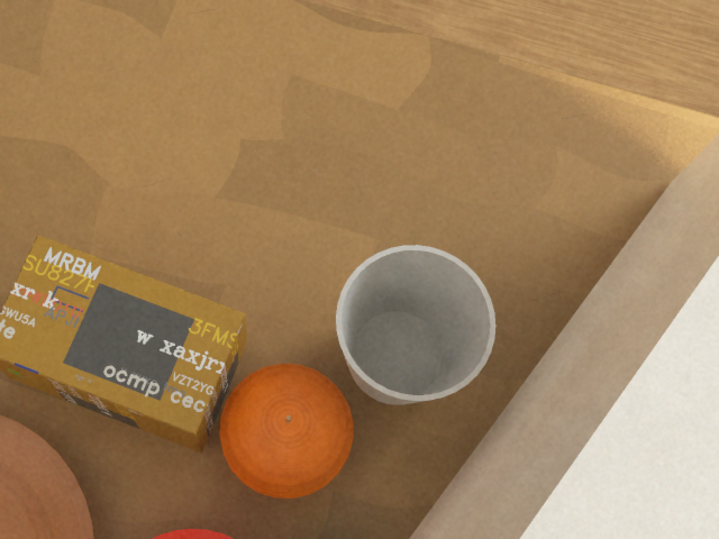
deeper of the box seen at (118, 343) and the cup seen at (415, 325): the cup
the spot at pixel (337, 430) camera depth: 60 centimeters
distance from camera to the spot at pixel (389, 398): 61 centimeters
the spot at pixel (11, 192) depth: 69 centimeters
